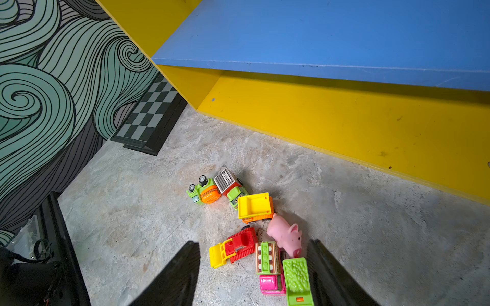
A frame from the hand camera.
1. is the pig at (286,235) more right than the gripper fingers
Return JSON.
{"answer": true}
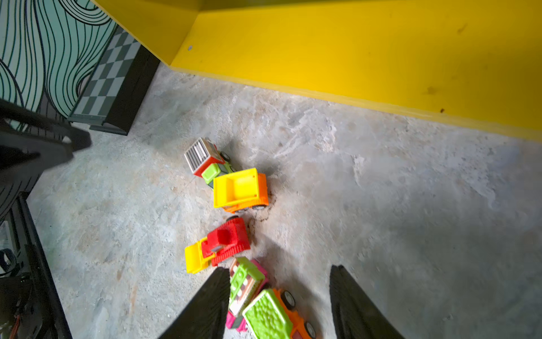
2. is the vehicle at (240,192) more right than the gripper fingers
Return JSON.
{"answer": false}
